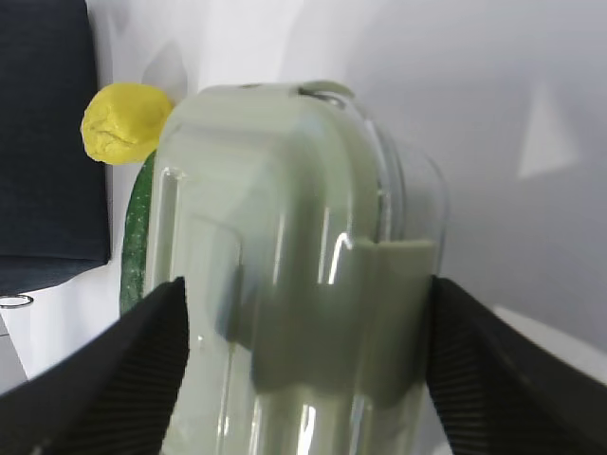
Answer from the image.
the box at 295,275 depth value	4.1 in
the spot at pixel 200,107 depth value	5.6 in
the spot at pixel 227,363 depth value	4.9 in
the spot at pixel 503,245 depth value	5.2 in
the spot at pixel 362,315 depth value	4.0 in
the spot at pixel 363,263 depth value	3.9 in
